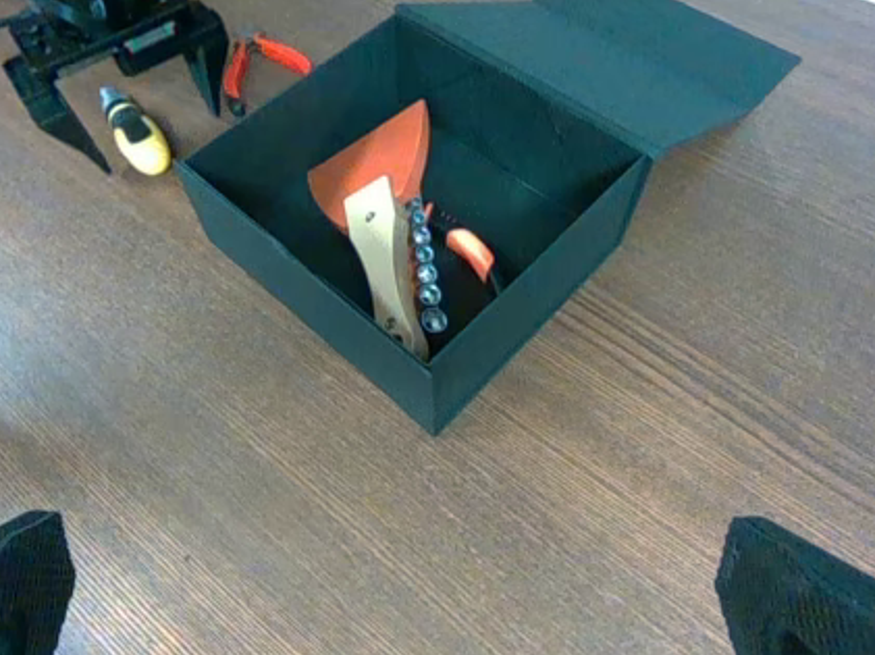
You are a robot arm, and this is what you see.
Question: Check: the tan handle lies to the left of the end effector?
A: Yes
B: No
Answer: A

Question: Teleop check — nudging the hand 17cm forward, would it still be short of the tan handle?
A: Yes
B: No
Answer: A

Question: Is the gripper lined up with the orange blade located at (x=387, y=152) to within 1.1cm?
A: No
B: Yes
Answer: A

Question: Is the orange blade located at (x=387, y=152) still farther away than 49cm along the line the tool tip is pointing?
A: No
B: Yes
Answer: A

